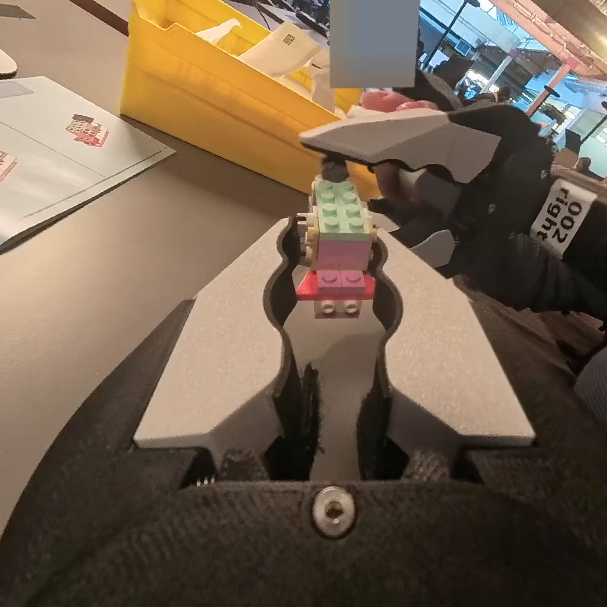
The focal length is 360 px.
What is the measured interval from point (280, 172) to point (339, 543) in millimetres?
398

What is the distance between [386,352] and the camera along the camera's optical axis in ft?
0.261

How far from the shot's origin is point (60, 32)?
40.6 cm

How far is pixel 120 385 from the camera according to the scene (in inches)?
3.07

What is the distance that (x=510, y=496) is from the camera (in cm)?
5.6

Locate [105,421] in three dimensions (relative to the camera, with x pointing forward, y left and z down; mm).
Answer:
(72, 35, 20)

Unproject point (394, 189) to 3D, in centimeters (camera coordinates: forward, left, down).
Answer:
(21.9, -5.9, -7.4)

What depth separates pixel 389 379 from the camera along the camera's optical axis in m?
0.074

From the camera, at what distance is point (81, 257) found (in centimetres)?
22.2

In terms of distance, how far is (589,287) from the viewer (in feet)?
1.035

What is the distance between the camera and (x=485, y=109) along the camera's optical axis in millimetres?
144

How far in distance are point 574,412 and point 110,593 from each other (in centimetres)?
7.6

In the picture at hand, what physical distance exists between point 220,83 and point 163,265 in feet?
0.637

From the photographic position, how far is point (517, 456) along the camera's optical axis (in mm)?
61

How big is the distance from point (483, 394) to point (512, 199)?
0.530 ft

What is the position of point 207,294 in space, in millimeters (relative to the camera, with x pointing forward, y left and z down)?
(99, 24, -4)
